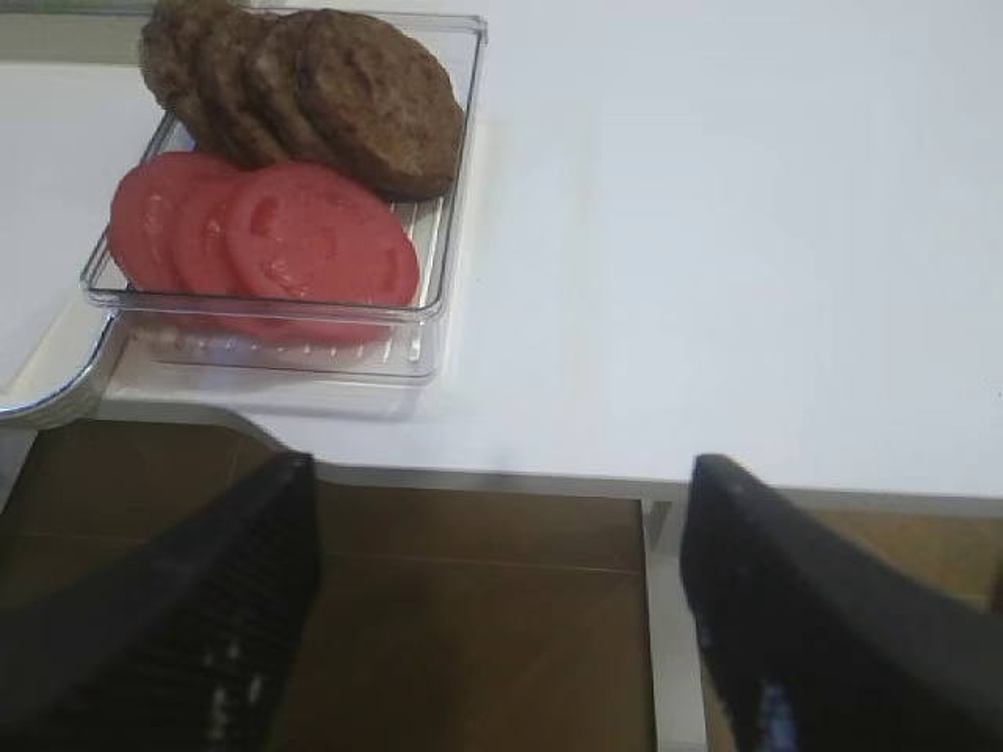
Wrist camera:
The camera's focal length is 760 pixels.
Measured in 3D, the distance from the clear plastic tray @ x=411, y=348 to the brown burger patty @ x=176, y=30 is one hundred seventy-three millimetres.
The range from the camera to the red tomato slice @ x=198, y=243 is two hundred ninety-two millimetres.
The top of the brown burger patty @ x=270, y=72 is sixty-four millimetres above the work surface.
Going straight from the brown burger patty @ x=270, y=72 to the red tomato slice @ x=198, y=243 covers eighty-seven millimetres.
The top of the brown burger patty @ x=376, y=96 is sixty-seven millimetres above the work surface.
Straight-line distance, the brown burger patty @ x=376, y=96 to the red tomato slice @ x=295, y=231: seventy-nine millimetres.
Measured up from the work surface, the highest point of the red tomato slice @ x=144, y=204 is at fifty-five millimetres.
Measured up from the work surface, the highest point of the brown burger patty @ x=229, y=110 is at sixty-six millimetres.
